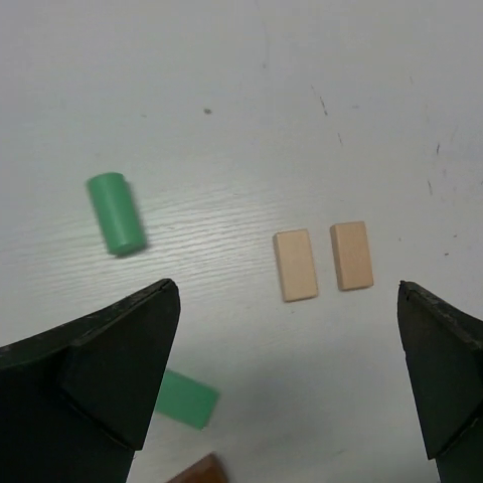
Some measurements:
which way should the gripper go, right or left, to line up with the brown block @ (208, 467)? left
Does going left move the gripper away from the mint green block @ (185, 399)? Yes or no? No
Is the pale tan block @ (293, 251) sitting left or right of the brown block @ (208, 467) in the photo? right
